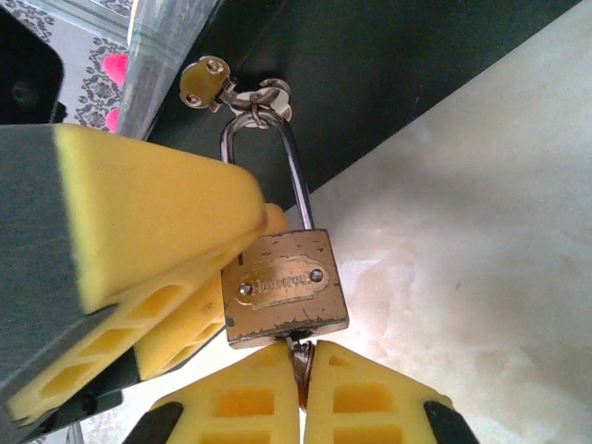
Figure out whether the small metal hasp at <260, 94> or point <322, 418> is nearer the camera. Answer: point <322, 418>
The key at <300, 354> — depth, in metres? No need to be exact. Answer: 0.08 metres
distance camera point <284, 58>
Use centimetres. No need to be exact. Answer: 11 centimetres
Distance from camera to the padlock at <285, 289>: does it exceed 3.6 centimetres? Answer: yes
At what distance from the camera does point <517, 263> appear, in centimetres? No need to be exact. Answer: 10 centimetres
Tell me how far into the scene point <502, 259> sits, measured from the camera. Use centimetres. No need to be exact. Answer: 11 centimetres
